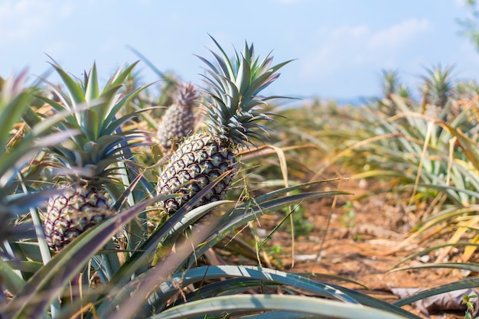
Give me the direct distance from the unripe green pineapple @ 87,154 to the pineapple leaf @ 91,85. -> about 13 cm
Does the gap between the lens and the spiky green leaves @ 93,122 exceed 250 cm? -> no
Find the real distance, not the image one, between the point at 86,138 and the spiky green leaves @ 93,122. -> about 4 cm
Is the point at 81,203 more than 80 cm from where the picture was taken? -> yes
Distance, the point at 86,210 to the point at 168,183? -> about 24 cm
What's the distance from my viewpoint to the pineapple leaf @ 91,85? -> about 131 cm
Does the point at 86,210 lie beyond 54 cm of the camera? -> yes
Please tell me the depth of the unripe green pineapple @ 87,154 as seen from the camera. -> about 129 cm
